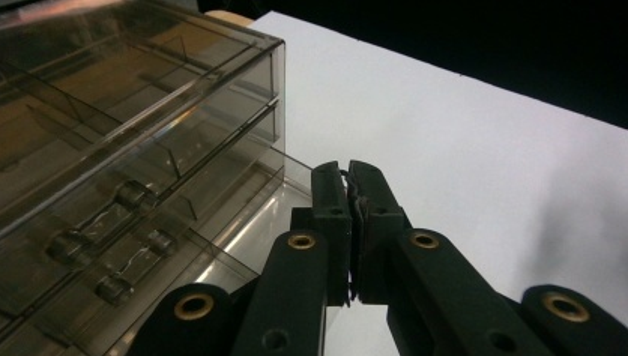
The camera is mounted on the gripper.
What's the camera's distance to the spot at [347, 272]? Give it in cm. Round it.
8
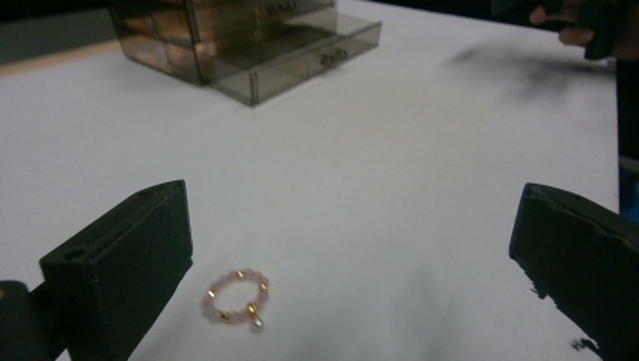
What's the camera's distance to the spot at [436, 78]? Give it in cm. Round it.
35
